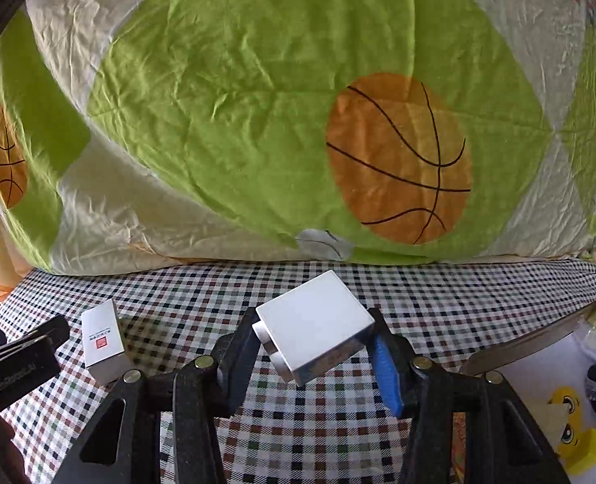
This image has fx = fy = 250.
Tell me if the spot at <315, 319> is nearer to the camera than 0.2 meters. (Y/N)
Y
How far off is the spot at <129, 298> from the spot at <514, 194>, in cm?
45.7 centimeters
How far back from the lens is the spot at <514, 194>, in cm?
21.4 centimeters
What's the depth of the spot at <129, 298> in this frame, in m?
0.231 meters
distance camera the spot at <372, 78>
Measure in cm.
16.3 centimeters
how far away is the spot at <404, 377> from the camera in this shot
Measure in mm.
66 millimeters
